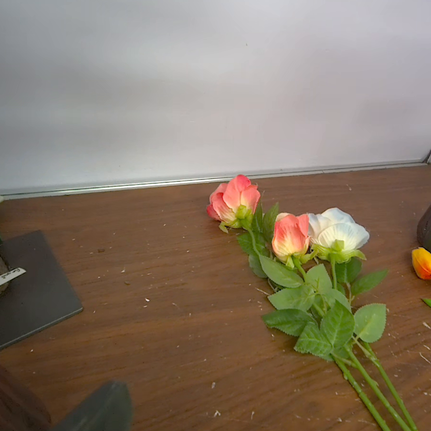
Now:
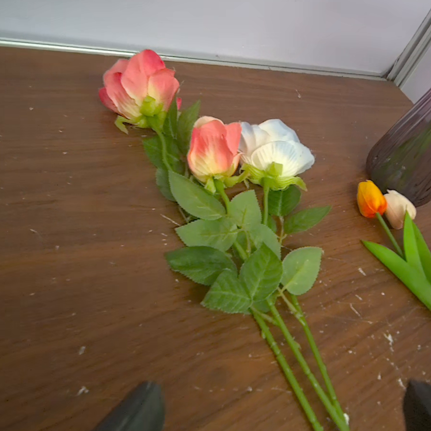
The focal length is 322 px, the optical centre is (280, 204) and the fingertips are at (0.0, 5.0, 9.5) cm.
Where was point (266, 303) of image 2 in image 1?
[344, 349]
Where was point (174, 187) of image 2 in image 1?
[264, 266]
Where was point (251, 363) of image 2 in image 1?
[338, 399]
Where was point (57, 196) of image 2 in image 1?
[186, 280]
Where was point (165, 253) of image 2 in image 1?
[262, 315]
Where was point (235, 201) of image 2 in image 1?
[309, 273]
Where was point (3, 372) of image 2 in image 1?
[166, 398]
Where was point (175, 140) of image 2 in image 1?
[261, 233]
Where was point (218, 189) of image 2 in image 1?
[296, 265]
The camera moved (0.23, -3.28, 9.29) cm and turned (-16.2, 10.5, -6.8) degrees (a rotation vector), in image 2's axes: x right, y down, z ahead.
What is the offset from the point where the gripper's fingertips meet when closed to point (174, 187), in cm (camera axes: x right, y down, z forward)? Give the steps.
Match in image 1: (264, 266)
Lens distortion: small
Without the rotation = (264, 266) rotated by (16.2, -10.5, 6.8) degrees = (202, 169)
Shift in x = 202 - 174 = 28 px
Pixels from centre = 202 - 280 = -78 px
Depth = (focal length * move right - pixels from centre * move ahead) / shift = (322 * 0.23 - (-78) * 9.29) / 28 = (74.06 - (-724.62)) / 28 = 798.68 / 28 = 28.5 cm
Right of the camera = (x - centre x) * depth / focal length = (174 - 280) * 28.5 / 322 = -9.4 cm
Down from the camera = (y - centre y) * depth / focal length = (187 - 204) * 28.5 / 322 = -1.5 cm
Offset = (right, down, depth) - fingertips = (-9.4, -1.5, 28.5) - (0.0, 5.0, 9.5) = (-9.4, -6.5, 19.0) cm
Between the fingers? no
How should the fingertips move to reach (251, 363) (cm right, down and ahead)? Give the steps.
Match in image 1: (338, 399)
Lens distortion: small
Without the rotation = (338, 399) rotated by (16.2, -10.5, 6.8) degrees = (259, 290)
Shift in y = 290 - 363 = -73 px
Pixels from centre = 290 - 204 = 86 px
Depth = (focal length * move down - pixels from centre * move ahead) / shift = (322 * (-3.28) - 86 * 9.29) / (-73) = (-1056.16 - 798.94) / (-73) = -1855.1 / (-73) = 25.4 cm
Right of the camera ≈ -2.3 cm
Down from the camera ≈ 11.7 cm
Offset = (right, down, depth) - fingertips = (-2.3, 11.7, 25.4) - (0.0, 5.0, 9.5) = (-2.3, 6.7, 15.9) cm
Between the fingers? no
